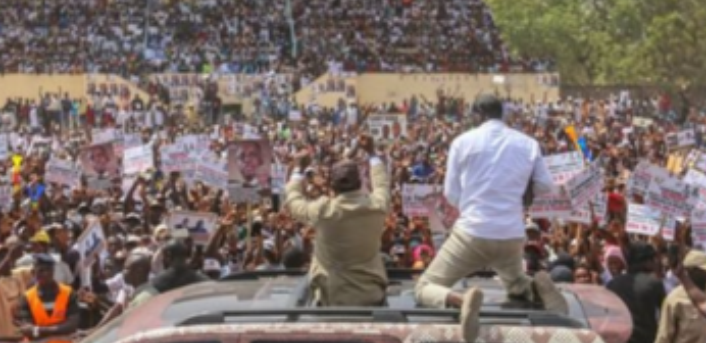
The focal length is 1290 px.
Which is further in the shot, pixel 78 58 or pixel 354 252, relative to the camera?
pixel 78 58

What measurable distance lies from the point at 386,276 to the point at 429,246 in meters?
5.73

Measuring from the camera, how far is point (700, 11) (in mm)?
70457

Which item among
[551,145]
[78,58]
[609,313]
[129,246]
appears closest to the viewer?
[609,313]

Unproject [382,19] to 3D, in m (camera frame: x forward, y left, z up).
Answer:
(52.26, -1.19, 6.14)

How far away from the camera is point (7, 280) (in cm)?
958

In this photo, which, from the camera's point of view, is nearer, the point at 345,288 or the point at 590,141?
the point at 345,288

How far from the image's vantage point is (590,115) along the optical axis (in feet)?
123

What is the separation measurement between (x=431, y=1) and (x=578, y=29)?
19.8 meters

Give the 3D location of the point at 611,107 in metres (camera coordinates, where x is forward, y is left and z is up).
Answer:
(41.09, -8.20, 2.04)

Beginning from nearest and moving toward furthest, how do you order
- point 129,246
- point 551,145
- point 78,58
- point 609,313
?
point 609,313 < point 129,246 < point 551,145 < point 78,58

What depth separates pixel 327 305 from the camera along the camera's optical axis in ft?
20.8

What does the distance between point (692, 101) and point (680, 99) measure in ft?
1.94

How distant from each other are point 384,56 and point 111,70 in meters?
10.6

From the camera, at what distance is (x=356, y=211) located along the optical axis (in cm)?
635

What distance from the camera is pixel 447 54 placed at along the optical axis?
49965 mm

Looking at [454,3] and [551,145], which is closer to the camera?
[551,145]

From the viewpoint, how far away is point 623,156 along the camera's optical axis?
2457 centimetres

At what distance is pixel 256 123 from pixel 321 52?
40.3 feet

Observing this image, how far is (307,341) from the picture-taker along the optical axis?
552cm

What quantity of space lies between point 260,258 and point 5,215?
12.3ft

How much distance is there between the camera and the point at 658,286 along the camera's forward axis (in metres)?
8.68

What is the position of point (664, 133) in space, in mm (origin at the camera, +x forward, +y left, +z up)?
(32701, -7868, 954)
